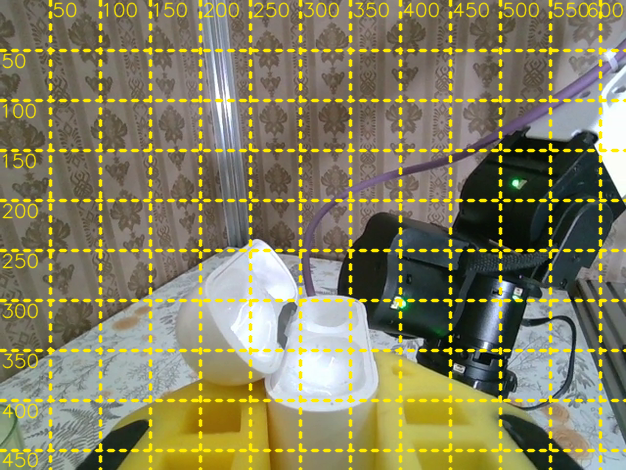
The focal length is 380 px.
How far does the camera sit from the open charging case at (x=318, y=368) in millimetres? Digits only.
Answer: 71
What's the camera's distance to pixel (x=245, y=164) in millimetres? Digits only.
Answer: 898
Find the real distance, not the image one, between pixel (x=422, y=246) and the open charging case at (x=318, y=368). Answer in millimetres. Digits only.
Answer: 158
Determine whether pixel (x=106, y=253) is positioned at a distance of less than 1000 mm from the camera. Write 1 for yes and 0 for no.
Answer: 1
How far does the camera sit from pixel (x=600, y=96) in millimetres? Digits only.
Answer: 228
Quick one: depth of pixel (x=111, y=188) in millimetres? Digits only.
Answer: 637
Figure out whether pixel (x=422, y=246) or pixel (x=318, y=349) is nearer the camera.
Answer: pixel (x=318, y=349)
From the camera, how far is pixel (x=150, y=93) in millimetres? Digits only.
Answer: 689
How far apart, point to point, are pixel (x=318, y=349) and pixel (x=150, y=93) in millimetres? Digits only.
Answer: 740
